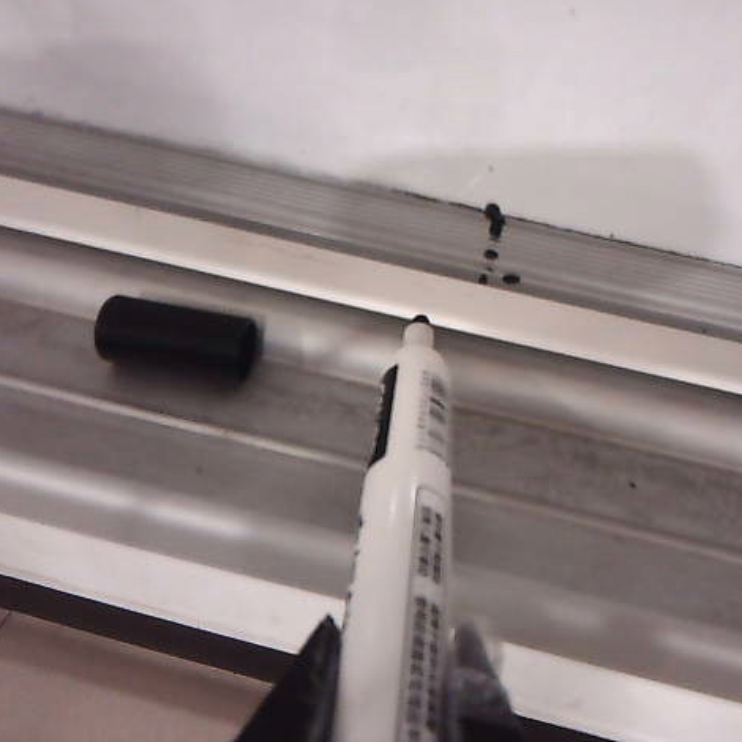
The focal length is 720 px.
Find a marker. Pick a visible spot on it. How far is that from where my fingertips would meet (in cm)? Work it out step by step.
Where the fingertips would meet: pixel (390, 640), depth ≈ 9.6 cm
Marker: pixel (397, 599), depth ≈ 9.3 cm
Forward = object depth − fingertip depth = 9.3 − 9.6 = -0.3 cm
Right of the fingertips ≈ 0.1 cm
Down from the fingertips ≈ -0.6 cm
Distance = √(forward² + right² + down²) = √((-0.3)² + 0.1² + (-0.6)²) = 0.7 cm
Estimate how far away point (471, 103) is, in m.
0.142
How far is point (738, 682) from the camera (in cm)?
12.8
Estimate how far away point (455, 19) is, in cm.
13.2
